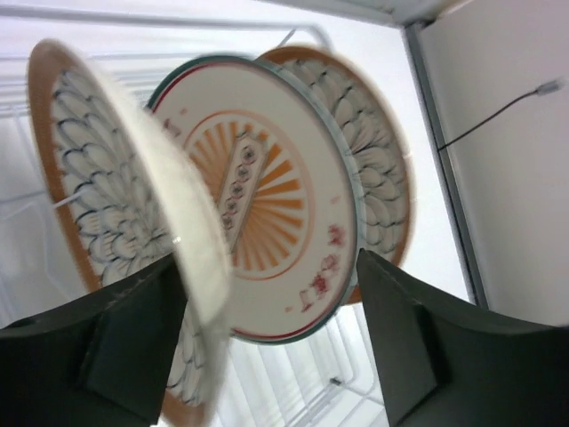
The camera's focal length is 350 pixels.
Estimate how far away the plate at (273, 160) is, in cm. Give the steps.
Real size ≈ 17.5 cm
Edge pixels: (222, 56), (322, 324)
Size in pixels = √((322 - 222)² + (324 - 56)²) = 286 px
Distance from the camera = focal length × real size / size in pixels = 350 × 17.5 / 286 = 21.4 cm
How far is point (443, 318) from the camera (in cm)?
7.3
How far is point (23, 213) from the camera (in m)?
0.255
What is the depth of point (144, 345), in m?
0.101
